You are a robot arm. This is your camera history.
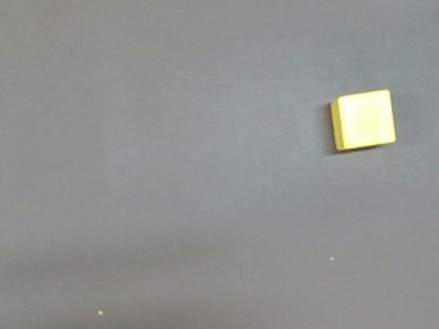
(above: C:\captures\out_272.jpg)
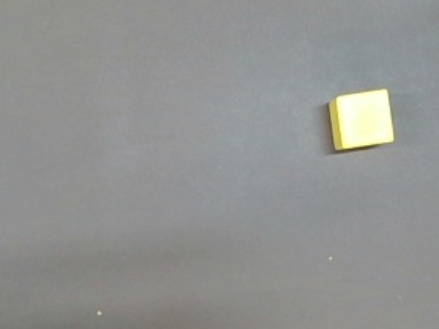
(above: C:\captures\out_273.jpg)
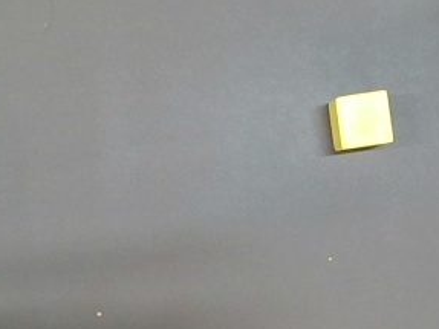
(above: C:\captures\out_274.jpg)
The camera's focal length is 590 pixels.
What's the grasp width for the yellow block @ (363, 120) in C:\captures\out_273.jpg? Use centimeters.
6.0
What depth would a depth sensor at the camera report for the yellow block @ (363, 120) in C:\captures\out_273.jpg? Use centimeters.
55.2
